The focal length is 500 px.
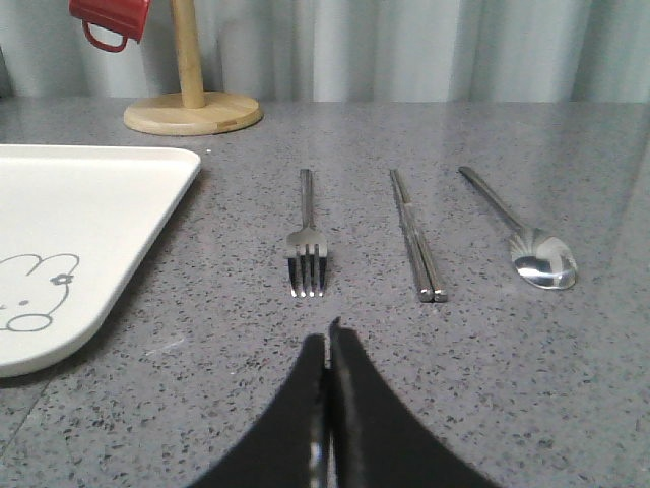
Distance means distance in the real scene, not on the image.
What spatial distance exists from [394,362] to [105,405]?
4.81 inches

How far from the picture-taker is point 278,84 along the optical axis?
653mm

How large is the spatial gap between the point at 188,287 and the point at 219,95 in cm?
39.0

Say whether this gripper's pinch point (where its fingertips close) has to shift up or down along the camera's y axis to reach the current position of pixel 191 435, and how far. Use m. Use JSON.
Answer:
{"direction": "down", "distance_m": 0.045}

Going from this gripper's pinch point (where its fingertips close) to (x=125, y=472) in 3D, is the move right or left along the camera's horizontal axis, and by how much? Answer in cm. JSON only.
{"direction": "left", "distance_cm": 7.1}

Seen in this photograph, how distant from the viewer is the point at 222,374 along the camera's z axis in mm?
217

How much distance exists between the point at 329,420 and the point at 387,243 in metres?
0.238

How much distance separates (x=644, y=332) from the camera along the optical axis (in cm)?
24.5

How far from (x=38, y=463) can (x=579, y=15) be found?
0.676 metres

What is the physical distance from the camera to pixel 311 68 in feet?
2.103

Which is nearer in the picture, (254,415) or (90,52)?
(254,415)

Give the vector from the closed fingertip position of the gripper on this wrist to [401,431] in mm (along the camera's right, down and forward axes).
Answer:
(9, -3, -43)

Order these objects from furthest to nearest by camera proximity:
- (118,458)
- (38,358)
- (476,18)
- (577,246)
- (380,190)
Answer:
(476,18) → (380,190) → (577,246) → (38,358) → (118,458)

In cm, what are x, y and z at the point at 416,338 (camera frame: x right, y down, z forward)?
(4.6, 5.1, 24.0)

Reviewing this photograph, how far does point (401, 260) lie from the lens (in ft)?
0.993

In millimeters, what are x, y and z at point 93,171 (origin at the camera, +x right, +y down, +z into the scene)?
(-191, -51, 422)

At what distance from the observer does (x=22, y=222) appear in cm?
33.8

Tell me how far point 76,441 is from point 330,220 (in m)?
0.208

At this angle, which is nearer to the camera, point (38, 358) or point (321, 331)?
point (38, 358)

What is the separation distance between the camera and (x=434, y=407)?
0.665ft

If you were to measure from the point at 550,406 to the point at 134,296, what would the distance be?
20.6 centimetres

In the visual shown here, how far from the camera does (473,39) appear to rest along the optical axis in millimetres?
617

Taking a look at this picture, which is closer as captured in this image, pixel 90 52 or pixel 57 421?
pixel 57 421

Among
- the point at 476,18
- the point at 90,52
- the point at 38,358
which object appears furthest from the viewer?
the point at 90,52

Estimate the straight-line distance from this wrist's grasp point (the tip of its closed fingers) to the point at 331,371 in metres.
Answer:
0.023

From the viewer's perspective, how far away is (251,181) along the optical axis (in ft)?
1.340

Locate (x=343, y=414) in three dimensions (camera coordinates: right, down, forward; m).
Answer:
(0.004, 0.030, 0.083)
